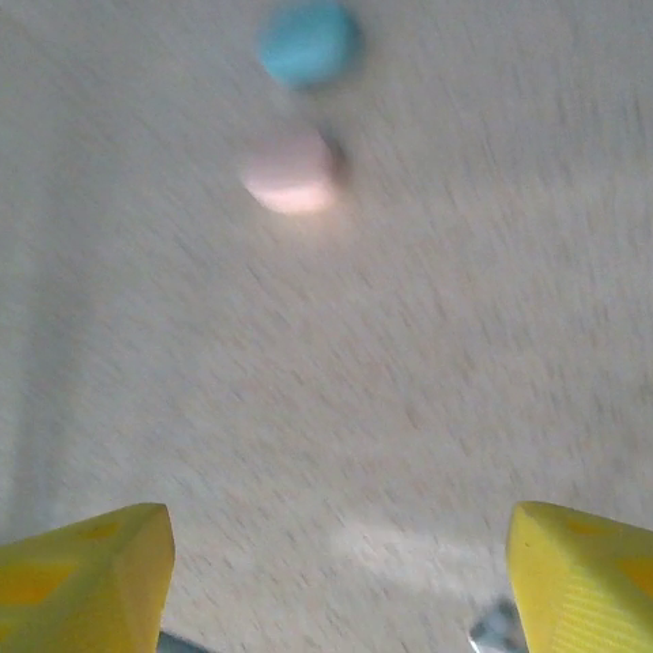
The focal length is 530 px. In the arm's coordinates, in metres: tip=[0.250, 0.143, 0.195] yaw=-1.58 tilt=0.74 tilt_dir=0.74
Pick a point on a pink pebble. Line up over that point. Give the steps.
Pink pebble: pixel (291, 169)
Spot straight below the gripper: (544, 424)
Error right in the image ≈ -0.124 m
Error up in the image ≈ 0.138 m
Image right, in the arm's axes = (cos(yaw), sin(yaw)) = (cos(-1.58), sin(-1.58)) = (-0.009, -1.000)
Image up, in the arm's axes = (-sin(yaw), cos(yaw)) = (1.000, -0.009)
Move = error right × image right + error up × image up = -0.124 × (-0.009, -1.000) + 0.138 × (1.000, -0.009) = (0.139, 0.123) m
New position = tip + move = (0.250, 0.143) + (0.139, 0.123) = (0.389, 0.266) m
Distance to move = √(0.139² + 0.123²) = 0.186 m
Already lined up (within 0.02 m)? 0.186 ≥ 0.02, so no
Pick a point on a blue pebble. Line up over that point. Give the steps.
Blue pebble: pixel (309, 41)
Spot straight below the gripper: (544, 424)
Error right in the image ≈ -0.110 m
Error up in the image ≈ 0.206 m
Image right, in the arm's axes = (cos(yaw), sin(yaw)) = (cos(-1.58), sin(-1.58)) = (-0.009, -1.000)
Image up, in the arm's axes = (-sin(yaw), cos(yaw)) = (1.000, -0.009)
Move = error right × image right + error up × image up = -0.110 × (-0.009, -1.000) + 0.206 × (1.000, -0.009) = (0.207, 0.108) m
New position = tip + move = (0.250, 0.143) + (0.207, 0.108) = (0.457, 0.251) m
Distance to move = √(0.207² + 0.108²) = 0.233 m
Already lined up (within 0.02 m)? 0.233 ≥ 0.02, so no
